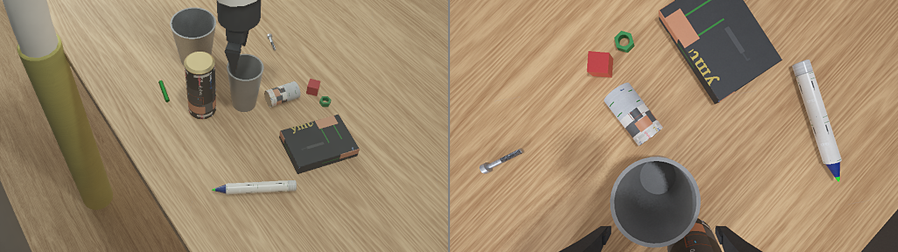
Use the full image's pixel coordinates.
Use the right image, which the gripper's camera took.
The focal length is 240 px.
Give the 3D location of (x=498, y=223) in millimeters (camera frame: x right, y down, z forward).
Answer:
(-194, 108, 268)

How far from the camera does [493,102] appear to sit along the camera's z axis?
0.269 metres

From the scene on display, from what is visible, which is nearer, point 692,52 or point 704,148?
point 692,52

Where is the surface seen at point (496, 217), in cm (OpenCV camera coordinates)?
(-19.6, 10.2, 26.8)

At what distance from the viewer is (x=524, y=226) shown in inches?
10.59

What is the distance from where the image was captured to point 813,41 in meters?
0.288

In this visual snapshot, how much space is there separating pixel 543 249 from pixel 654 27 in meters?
0.280

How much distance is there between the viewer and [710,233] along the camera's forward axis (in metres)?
0.244

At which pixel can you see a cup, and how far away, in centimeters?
(655, 201), 25.1 centimeters

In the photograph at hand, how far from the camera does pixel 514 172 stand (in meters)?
0.269

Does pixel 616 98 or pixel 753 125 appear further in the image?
pixel 753 125

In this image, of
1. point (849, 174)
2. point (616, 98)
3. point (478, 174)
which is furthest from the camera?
point (849, 174)

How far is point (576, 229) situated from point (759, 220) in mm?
210

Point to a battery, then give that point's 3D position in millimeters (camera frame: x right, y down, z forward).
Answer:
[633, 113], at (-41, -12, 243)

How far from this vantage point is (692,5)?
25.7 centimetres

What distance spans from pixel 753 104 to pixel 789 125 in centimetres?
4.8

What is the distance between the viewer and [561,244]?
27.1cm

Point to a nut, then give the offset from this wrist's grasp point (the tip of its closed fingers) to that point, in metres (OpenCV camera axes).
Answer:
[622, 36], offset (-0.052, -0.165, 0.118)

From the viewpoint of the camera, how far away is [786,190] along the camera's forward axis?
0.932ft

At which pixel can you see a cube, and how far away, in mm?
(600, 64), 253 mm

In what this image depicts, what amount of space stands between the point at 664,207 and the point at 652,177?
1.79 inches

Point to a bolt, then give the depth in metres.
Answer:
(490,166), 0.260 metres

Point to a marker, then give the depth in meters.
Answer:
(817, 116), 0.269 meters
